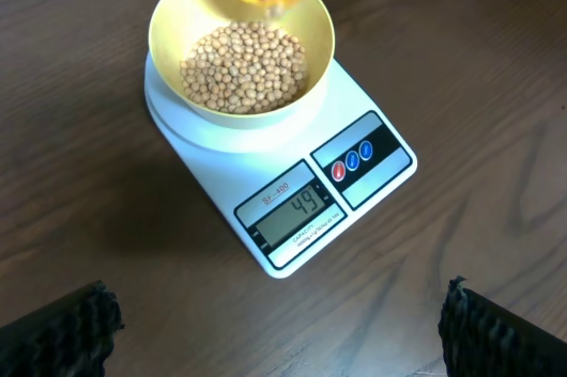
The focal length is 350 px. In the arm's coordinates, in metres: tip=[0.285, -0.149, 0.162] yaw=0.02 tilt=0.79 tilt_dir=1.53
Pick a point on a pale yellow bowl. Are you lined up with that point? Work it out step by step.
Pale yellow bowl: at (190, 13)
Where the gripper would land if it went straight down: (266, 305)
Error right in the image ≈ -0.061 m
Error up in the image ≈ 0.194 m
Image right, in the arm's axes = (cos(yaw), sin(yaw)) = (cos(0.02), sin(0.02)) = (1.000, 0.020)
Image up, in the arm's axes = (-sin(yaw), cos(yaw)) = (-0.020, 1.000)
Move = error right · image right + error up · image up = -0.061 · (1.000, 0.020) + 0.194 · (-0.020, 1.000) = (-0.065, 0.193) m
New position = tip + move = (0.285, -0.149) + (-0.065, 0.193) = (0.220, 0.044) m
Distance to move = √((-0.065)² + 0.193²) = 0.204 m
Lined up (within 0.02 m)? 0.204 ≥ 0.02, so no
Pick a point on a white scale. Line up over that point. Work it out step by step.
White scale: at (293, 175)
Where the gripper would land if it went straight down: (266, 305)
Error right in the image ≈ 0.017 m
Error up in the image ≈ 0.093 m
Image right, in the arm's axes = (cos(yaw), sin(yaw)) = (cos(0.02), sin(0.02)) = (1.000, 0.020)
Image up, in the arm's axes = (-sin(yaw), cos(yaw)) = (-0.020, 1.000)
Move = error right · image right + error up · image up = 0.017 · (1.000, 0.020) + 0.093 · (-0.020, 1.000) = (0.015, 0.093) m
New position = tip + move = (0.285, -0.149) + (0.015, 0.093) = (0.300, -0.056) m
Distance to move = √(0.015² + 0.093²) = 0.094 m
Already lined up (within 0.02 m)? 0.094 ≥ 0.02, so no
